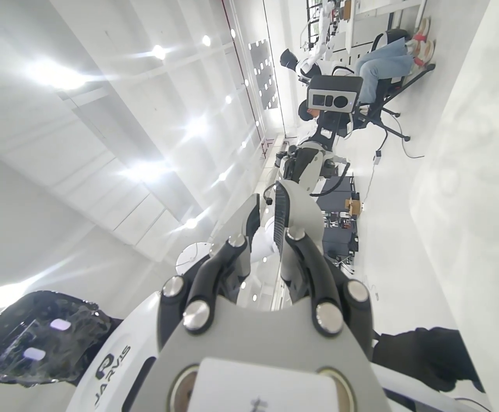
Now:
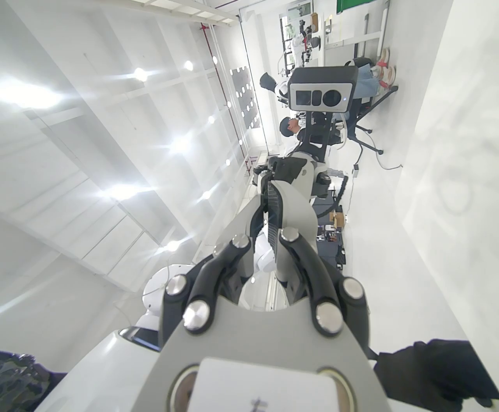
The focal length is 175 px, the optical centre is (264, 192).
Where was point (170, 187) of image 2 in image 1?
[188, 167]
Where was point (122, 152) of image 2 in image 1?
[145, 133]
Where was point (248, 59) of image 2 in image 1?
[269, 31]
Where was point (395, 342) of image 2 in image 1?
[399, 327]
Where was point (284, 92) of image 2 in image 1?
[305, 71]
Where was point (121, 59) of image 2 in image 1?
[141, 36]
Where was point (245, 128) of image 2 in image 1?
[262, 108]
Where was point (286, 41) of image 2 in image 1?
[311, 8]
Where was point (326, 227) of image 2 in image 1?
[341, 214]
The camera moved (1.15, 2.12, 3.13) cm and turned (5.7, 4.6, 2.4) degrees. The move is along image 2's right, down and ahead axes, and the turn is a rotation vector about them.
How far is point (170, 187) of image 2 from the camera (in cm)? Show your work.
In image 1: (188, 167)
Lens distortion: small
With the camera's turn undone = (188, 167) rotated by (-5.7, -4.6, -2.4) degrees = (171, 188)
Shift in x = 171 − 170 = 1 px, too small to triangulate
Depth by eye ≈ 381.4 cm
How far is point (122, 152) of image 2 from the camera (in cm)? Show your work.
In image 1: (145, 133)
Lens distortion: small
With the camera's turn undone = (145, 133) rotated by (-5.7, -4.6, -2.4) degrees = (125, 154)
Shift in x = 125 − 122 = 3 px, too small to triangulate
Depth by eye ≈ 307.9 cm
